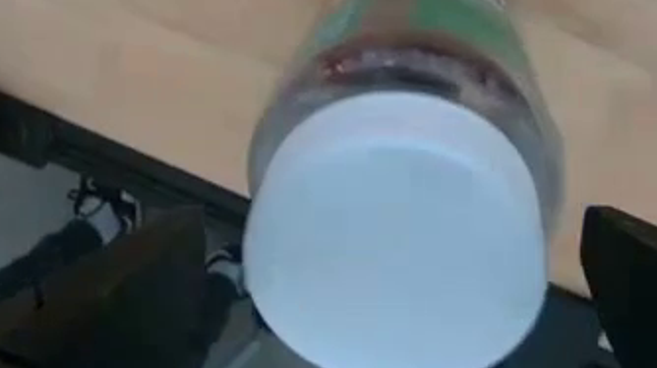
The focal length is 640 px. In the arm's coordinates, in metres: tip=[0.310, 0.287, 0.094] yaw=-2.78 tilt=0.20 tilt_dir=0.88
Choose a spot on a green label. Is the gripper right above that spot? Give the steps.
Green label: pixel (467, 14)
Where the gripper would land: (401, 229)
Gap right in the picture ≈ 0.009 m
Gap up in the picture ≈ 0.026 m
Picture right, in the arm's axes = (cos(yaw), sin(yaw)) = (cos(-2.78), sin(-2.78)) = (-0.935, -0.354)
Picture up, in the arm's axes = (-sin(yaw), cos(yaw)) = (0.354, -0.935)
Move = gap right · picture right + gap up · picture up = 0.009 · (-0.935, -0.354) + 0.026 · (0.354, -0.935) = (0.001, -0.027) m
Target = tip + move = (0.310, 0.287) + (0.001, -0.027) = (0.311, 0.260) m
Length of the move = √(0.001² + (-0.027)²) = 0.027 m
Lined up (within 0.02 m)? 0.027 ≥ 0.02, so no
